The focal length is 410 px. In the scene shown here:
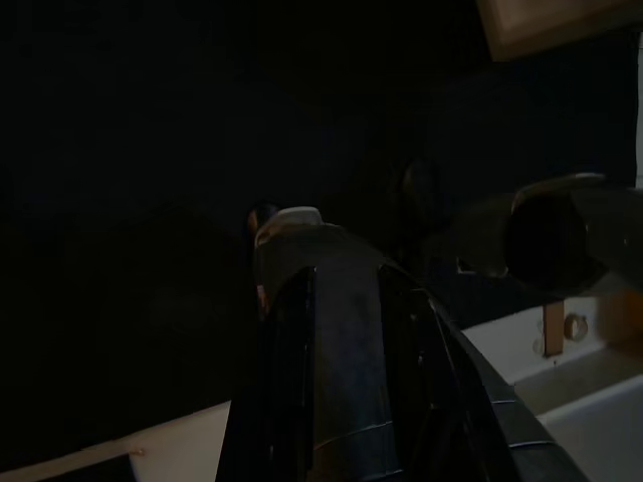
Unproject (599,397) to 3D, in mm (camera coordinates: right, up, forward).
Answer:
(474, -271, 701)

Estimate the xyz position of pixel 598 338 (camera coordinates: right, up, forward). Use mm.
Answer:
(550, -198, 815)

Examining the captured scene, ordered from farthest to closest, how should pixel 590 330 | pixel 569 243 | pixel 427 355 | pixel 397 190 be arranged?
pixel 590 330, pixel 397 190, pixel 569 243, pixel 427 355

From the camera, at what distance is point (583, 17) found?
467 millimetres

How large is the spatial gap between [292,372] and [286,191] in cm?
54.4

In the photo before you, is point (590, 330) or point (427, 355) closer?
point (427, 355)

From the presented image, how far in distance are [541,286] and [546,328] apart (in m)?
0.496

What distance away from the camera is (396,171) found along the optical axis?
64.1 centimetres

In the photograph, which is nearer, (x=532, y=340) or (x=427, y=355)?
(x=427, y=355)

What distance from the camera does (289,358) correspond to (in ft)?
0.252

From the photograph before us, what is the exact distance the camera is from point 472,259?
17.78 inches

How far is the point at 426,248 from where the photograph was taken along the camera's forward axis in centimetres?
62.0

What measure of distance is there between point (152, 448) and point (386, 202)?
0.510m

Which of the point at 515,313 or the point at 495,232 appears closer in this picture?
the point at 495,232

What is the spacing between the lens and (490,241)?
411 millimetres

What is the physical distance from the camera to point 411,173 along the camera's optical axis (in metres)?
0.646

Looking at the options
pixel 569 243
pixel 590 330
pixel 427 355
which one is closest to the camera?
pixel 427 355

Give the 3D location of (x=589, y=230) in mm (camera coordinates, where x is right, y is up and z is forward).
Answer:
(201, 7, 308)

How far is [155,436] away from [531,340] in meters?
0.675

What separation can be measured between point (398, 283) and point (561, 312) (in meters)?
0.820

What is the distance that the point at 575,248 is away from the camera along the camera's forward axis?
12.75 inches

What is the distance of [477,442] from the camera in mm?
65

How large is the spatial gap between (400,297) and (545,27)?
22.51 inches
